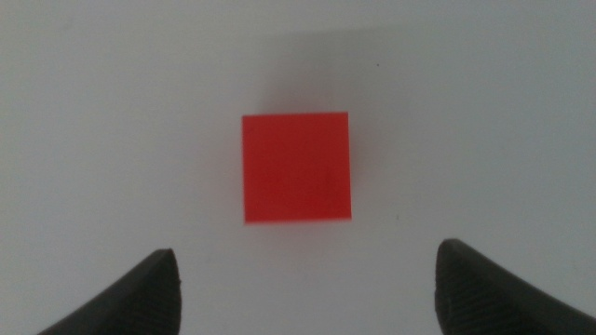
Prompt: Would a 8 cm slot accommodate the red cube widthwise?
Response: Yes

